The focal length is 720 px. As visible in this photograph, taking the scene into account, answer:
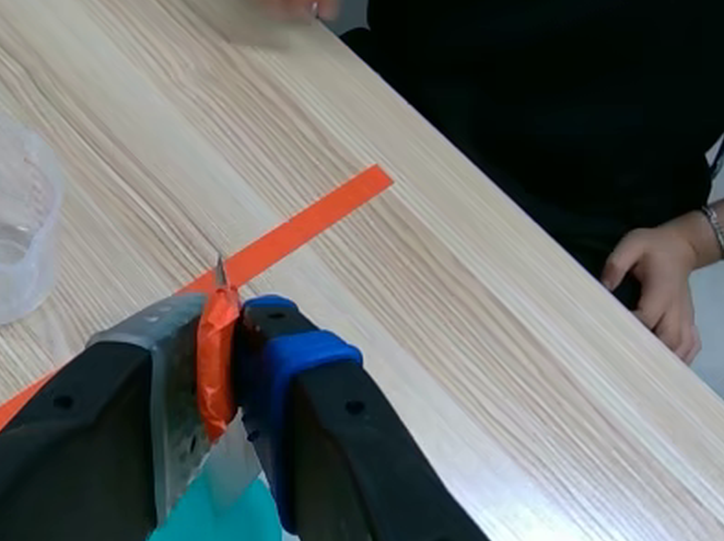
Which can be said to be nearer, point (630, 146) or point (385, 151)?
point (385, 151)

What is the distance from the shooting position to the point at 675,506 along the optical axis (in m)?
0.455

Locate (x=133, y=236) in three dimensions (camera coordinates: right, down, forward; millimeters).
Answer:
(-144, -21, 445)

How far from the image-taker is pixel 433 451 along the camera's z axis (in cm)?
43.0

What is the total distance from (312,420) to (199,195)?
0.403 m

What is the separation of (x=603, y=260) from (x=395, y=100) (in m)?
0.269

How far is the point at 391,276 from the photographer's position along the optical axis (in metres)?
0.481

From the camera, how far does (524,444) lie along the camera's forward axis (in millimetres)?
448

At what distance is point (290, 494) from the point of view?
102mm

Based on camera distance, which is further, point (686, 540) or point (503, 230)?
point (503, 230)

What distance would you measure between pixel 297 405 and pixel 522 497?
14.57 inches

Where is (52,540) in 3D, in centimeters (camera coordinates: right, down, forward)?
(-3.4, 2.9, 7.4)

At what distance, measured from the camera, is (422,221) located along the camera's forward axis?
511 millimetres

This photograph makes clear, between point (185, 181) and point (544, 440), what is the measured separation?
0.284m

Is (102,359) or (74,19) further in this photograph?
(74,19)

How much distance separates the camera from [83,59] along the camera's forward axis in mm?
501

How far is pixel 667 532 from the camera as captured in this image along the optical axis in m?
0.445
